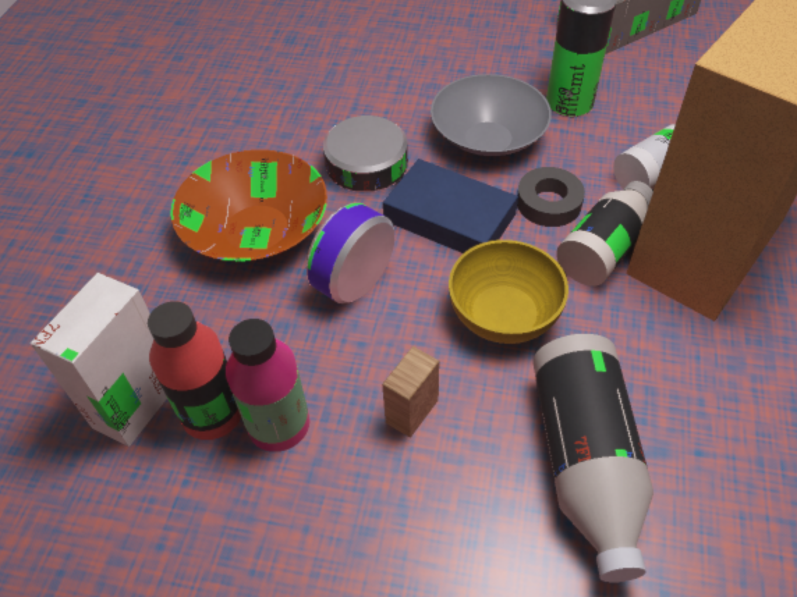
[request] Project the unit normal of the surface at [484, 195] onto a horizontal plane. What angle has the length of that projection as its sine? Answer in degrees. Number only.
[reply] 0
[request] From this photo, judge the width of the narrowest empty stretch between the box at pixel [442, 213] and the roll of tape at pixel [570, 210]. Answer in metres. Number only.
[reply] 0.005
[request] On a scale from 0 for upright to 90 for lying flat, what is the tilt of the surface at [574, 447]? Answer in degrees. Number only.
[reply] 51
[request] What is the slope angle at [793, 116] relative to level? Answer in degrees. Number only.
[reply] 90
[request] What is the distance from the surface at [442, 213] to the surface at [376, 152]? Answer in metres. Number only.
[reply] 0.099
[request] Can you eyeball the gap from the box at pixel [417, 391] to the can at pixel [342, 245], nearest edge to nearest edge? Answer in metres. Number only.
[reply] 0.093
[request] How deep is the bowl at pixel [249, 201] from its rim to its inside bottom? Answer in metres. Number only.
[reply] 0.036
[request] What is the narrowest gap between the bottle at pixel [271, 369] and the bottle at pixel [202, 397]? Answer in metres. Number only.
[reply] 0.006
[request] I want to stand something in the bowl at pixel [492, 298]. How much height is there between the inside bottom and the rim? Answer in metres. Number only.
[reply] 0.038
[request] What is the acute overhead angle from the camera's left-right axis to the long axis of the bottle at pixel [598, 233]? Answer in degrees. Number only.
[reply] 51
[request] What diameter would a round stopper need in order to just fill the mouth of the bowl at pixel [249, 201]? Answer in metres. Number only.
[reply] 0.140
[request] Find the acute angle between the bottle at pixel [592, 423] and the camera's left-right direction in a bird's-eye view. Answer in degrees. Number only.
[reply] 87
